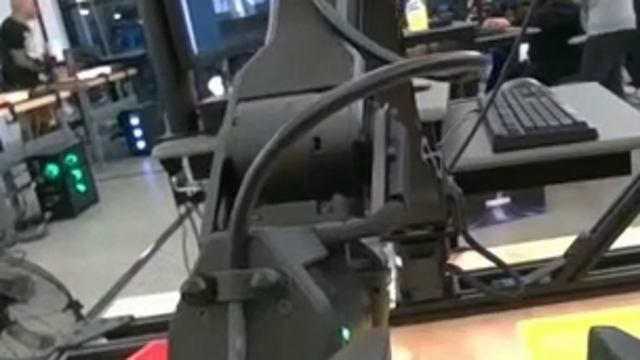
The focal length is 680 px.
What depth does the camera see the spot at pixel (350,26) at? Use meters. 0.339 m.
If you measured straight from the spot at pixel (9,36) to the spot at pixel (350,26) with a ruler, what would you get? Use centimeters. 523.0 cm.
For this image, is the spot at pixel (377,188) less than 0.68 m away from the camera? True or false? True.
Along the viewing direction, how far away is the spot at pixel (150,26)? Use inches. 41.1 in.
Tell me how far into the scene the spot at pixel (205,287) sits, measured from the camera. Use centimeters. 24.1 cm.
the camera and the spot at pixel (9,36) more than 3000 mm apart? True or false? True.
